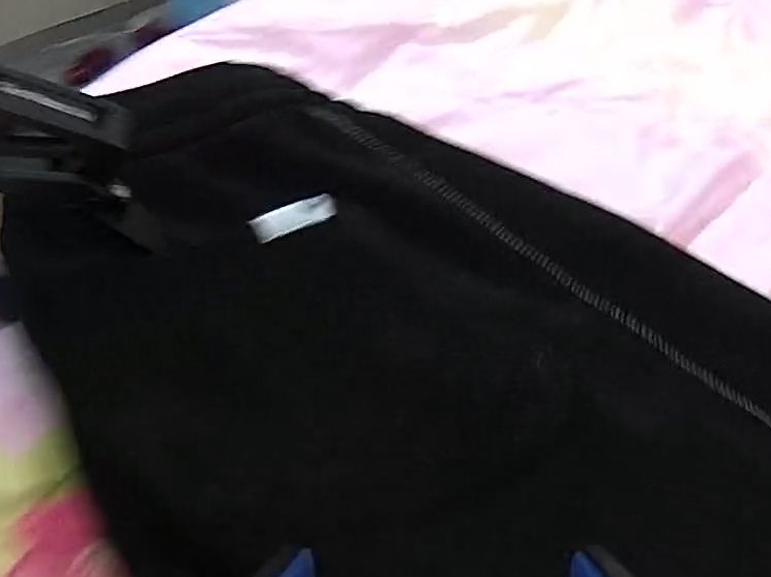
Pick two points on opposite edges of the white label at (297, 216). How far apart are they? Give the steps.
Real span ≈ 3.5 cm
Edges: (253, 232), (333, 204)
Span in pixels = √((333 - 253)² + (232 - 204)²) = 85 px
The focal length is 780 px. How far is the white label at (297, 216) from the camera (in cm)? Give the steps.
Distance from the camera = focal length · real span / span in pixels = 780 · 3.5 / 85 = 32.1 cm
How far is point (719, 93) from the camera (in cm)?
46.6
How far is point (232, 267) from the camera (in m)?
0.285
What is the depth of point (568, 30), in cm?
55.0
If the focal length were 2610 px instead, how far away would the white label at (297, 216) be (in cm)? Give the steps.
Distance from the camera = focal length · real span / span in pixels = 2610 · 3.5 / 85 = 107.5 cm
